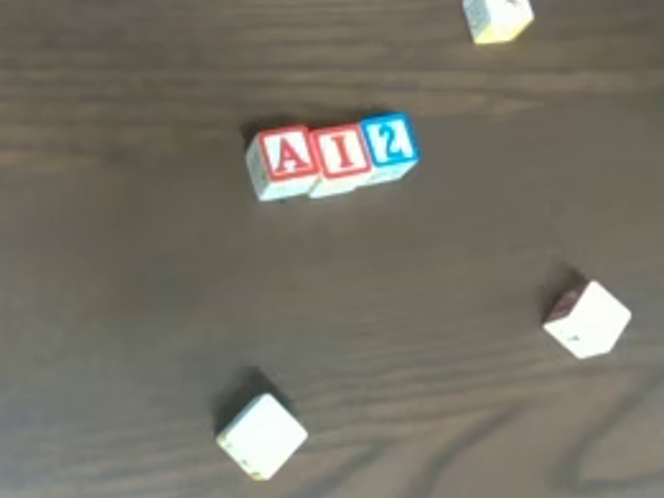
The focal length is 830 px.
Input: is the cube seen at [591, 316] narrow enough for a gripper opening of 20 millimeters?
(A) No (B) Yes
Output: (A) No
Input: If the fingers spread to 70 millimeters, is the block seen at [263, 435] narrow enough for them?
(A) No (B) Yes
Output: (B) Yes
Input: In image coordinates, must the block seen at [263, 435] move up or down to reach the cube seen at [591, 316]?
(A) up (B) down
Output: (A) up
